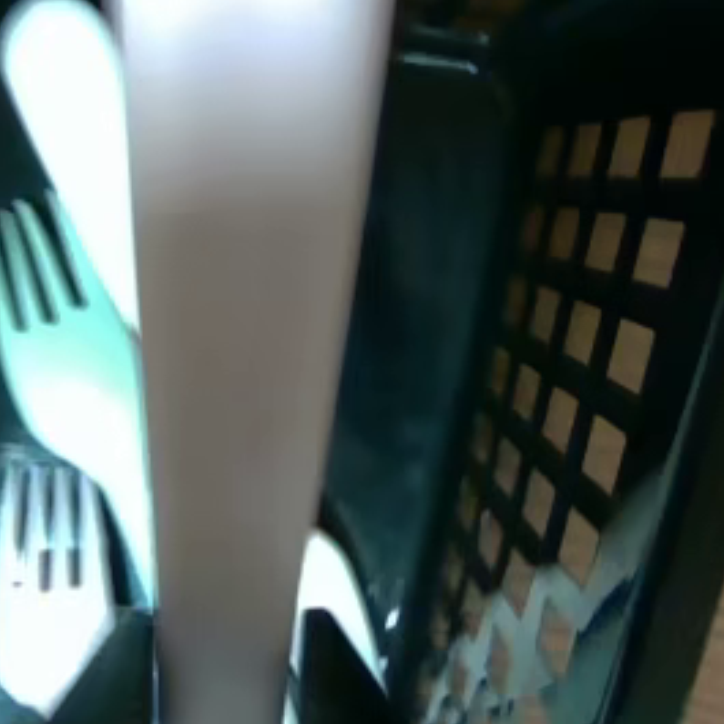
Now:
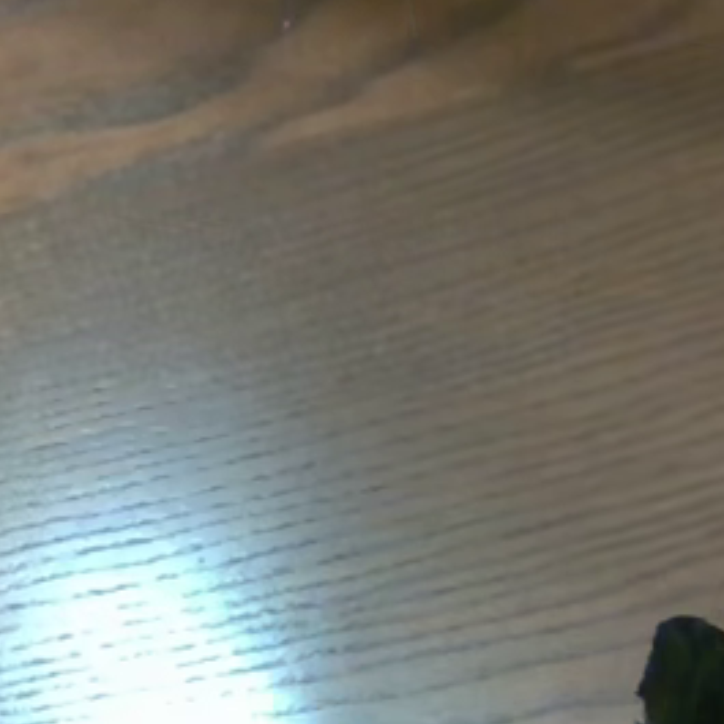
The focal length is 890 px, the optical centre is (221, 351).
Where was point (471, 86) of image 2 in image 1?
out of view
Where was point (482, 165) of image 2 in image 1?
out of view
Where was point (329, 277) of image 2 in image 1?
out of view
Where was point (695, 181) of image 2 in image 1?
out of view
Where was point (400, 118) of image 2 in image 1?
out of view
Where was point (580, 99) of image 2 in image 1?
out of view
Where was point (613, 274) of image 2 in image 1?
out of view
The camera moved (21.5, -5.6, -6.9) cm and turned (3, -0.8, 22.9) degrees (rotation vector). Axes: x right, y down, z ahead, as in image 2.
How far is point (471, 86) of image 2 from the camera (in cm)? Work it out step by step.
Match in image 1: out of view, so can't triangulate
Depth by eye ≈ 21.4 cm
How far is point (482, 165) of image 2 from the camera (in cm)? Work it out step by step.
Match in image 1: out of view, so can't triangulate
Depth by eye ≈ 21.7 cm
